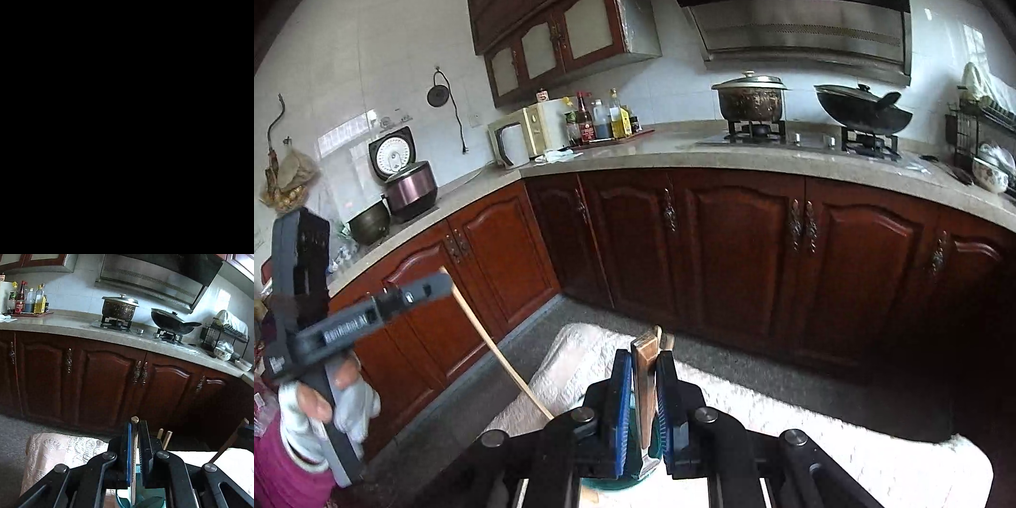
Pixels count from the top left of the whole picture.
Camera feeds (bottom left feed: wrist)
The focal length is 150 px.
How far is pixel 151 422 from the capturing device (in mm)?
1094

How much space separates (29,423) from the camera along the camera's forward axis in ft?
3.489

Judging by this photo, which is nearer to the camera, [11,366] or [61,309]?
[11,366]

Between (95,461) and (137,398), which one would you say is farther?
(137,398)

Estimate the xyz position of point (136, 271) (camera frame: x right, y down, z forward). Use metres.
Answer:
(0.070, -0.868, 0.997)

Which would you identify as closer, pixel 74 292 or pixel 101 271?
pixel 101 271

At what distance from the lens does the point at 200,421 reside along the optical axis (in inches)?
44.69

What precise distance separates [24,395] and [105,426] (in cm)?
64.0

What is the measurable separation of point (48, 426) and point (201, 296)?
1.671 metres

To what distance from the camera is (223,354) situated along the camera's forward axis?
1039 millimetres

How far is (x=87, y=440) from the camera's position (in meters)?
0.431

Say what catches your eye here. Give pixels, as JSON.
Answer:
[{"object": "pale chopstick", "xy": [135, 420]}]

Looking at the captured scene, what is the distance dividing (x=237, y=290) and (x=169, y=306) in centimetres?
88.0

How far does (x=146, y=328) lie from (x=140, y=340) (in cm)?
56.4

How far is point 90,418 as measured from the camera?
104.7cm

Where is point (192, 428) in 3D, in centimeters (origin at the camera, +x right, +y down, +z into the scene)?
(54.5, 39.0, 115.8)

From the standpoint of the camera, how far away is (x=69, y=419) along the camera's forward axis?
104.1cm

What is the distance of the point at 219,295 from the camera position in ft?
3.841
